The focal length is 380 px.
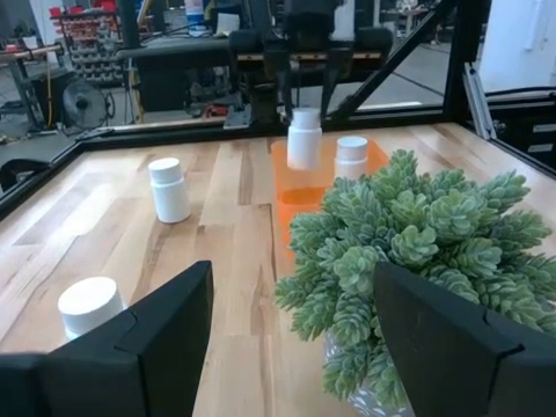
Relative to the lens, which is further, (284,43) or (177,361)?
(284,43)

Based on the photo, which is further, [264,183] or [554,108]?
[554,108]

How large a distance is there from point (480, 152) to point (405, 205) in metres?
0.536

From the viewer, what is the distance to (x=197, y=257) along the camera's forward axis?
39.7 centimetres

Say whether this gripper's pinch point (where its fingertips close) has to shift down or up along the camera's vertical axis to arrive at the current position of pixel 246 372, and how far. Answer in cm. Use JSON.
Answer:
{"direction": "down", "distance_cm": 10.0}

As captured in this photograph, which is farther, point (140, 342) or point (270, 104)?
point (270, 104)

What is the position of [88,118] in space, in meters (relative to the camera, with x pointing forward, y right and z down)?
(3.073, -1.595, -0.755)

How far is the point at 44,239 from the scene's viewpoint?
441mm

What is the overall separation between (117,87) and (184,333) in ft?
12.656

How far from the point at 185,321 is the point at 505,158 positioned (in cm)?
64.3

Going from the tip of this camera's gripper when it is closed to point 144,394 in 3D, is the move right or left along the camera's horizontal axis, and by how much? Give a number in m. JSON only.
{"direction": "left", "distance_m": 0.026}

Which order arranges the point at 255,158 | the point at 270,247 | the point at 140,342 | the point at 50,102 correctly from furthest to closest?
the point at 50,102 → the point at 255,158 → the point at 270,247 → the point at 140,342

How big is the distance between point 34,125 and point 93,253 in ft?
10.883

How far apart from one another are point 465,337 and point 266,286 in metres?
0.291

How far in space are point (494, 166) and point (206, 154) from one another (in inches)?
17.49

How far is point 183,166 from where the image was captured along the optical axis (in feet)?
1.997

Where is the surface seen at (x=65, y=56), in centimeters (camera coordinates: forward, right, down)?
(323.5, -189.3, -135.6)

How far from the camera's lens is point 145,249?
1.361 ft

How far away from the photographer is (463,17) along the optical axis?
0.654 metres

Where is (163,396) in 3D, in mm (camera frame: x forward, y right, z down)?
(66, -21, 34)

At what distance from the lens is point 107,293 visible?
0.776 feet

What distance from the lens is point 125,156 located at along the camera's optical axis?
643mm

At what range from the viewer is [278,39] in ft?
1.345

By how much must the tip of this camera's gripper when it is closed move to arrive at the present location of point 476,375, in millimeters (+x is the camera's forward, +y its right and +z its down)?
(-46, 29, 8)

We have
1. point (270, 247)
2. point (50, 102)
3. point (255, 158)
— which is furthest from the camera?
point (50, 102)

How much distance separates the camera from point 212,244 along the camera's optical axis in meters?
0.413

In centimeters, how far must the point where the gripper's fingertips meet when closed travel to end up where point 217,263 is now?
28.6
